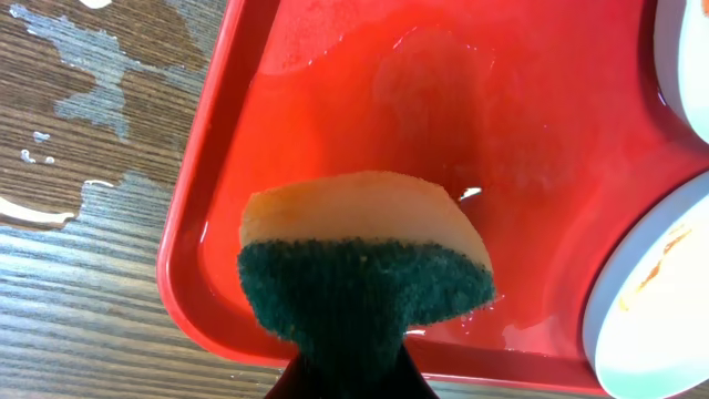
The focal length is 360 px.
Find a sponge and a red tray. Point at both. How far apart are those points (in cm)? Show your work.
Sponge: pixel (366, 259), depth ≈ 6.7 cm
Red tray: pixel (491, 94), depth ≈ 15.2 cm
Offset in the image plane ≈ 7.9 cm
Depth offset = 15.2 - 6.7 = 8.5 cm
Distance = √(offset in the image plane² + depth offset²) = √(7.9² + 8.5²) = 11.6 cm
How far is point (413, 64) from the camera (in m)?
0.138
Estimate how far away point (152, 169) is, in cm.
12.9
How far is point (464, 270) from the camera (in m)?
0.077
